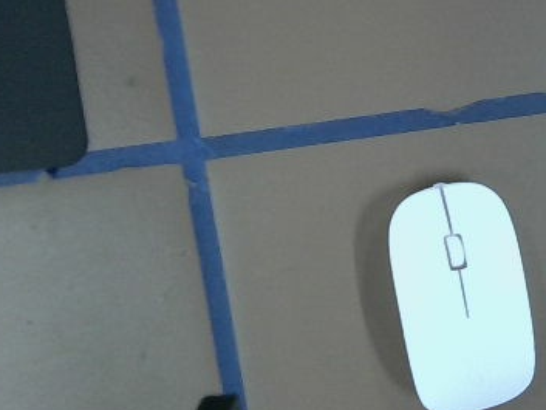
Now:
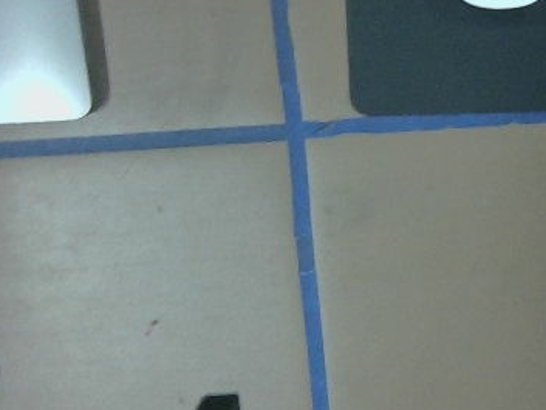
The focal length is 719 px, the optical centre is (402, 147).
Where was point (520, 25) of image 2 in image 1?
out of view
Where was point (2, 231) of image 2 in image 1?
out of view
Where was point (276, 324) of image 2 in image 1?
out of view
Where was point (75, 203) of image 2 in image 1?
out of view
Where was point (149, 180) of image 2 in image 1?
out of view
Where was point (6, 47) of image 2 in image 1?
out of view
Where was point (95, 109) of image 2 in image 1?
out of view
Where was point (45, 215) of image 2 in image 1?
out of view
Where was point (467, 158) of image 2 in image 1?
out of view
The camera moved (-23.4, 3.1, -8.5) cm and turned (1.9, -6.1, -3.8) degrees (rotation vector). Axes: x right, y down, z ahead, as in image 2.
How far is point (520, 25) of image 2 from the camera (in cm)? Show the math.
Match in image 1: out of view, so can't triangulate
Depth ≈ 39.5 cm
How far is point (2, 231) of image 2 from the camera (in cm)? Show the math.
Match in image 1: out of view, so can't triangulate
Depth ≈ 41.6 cm
